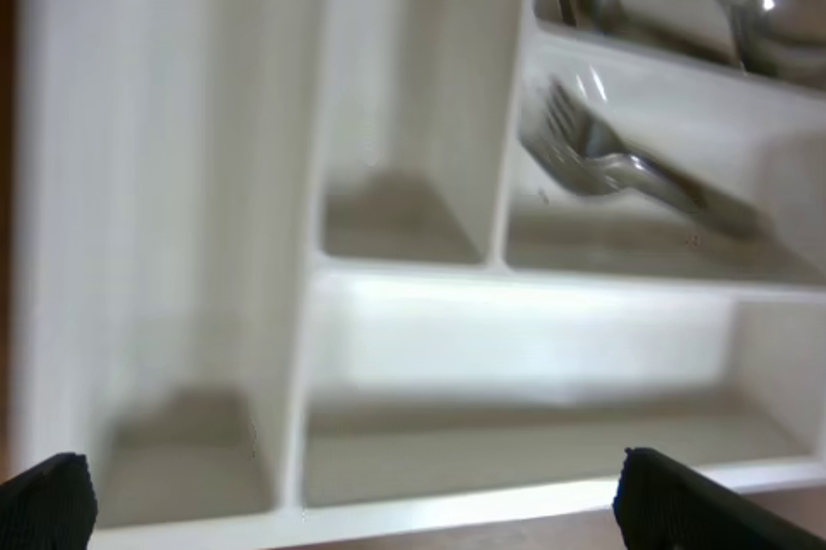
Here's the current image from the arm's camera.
Q: lateral offset of the fork at column 584, row 135 from the end effector's fingertips. Round it.
Answer: right by 12 centimetres
Tool frame: the spoon at column 789, row 29's up/down offset from the tool axis? Round it.
Answer: up by 7 centimetres
Which way is the spoon at column 789, row 29 from the fingertips, left or right, and how far? Round it.
Answer: right by 25 centimetres
